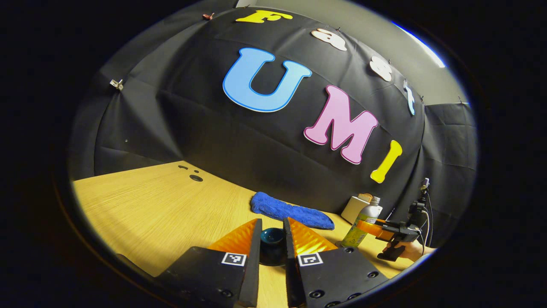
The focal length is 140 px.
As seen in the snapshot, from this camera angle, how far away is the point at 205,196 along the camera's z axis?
0.380m

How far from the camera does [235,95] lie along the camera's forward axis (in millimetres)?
503

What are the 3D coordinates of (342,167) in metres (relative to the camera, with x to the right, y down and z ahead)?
(0.330, 0.058, 0.630)

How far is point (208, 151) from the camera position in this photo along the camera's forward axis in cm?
57.2

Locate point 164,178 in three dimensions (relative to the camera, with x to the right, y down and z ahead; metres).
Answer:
(-0.367, 0.078, 0.338)

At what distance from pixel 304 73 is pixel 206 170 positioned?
699mm

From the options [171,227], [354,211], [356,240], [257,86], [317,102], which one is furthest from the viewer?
[354,211]

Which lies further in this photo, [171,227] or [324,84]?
[324,84]

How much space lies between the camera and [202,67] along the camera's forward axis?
0.438 meters

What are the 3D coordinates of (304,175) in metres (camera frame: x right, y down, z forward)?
(0.129, 0.094, 0.622)

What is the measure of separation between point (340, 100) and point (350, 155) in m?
0.309

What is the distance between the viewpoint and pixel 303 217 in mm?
452

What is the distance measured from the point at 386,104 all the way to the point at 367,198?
665mm

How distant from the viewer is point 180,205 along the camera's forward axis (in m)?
0.254

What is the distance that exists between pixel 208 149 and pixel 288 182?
1.331 ft

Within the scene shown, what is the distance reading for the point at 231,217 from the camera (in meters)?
0.328

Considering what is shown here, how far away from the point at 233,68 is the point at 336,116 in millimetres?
532

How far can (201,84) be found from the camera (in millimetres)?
467

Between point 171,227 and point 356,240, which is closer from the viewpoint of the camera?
point 171,227

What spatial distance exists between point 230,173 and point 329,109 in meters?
0.563

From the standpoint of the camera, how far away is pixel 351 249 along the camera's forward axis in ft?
0.200

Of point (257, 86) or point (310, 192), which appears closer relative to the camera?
point (257, 86)

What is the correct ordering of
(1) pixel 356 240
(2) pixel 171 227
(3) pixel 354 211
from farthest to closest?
1. (3) pixel 354 211
2. (1) pixel 356 240
3. (2) pixel 171 227
